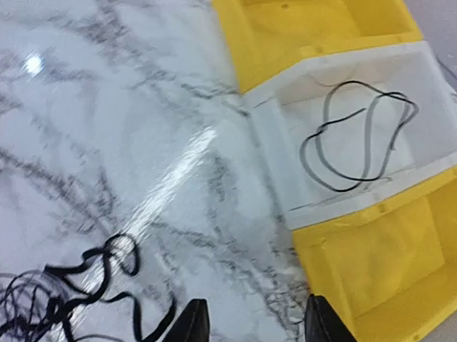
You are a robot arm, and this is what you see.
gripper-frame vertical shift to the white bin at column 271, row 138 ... 0.023 m down
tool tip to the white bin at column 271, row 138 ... 0.184 m
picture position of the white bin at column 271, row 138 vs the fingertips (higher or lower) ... higher
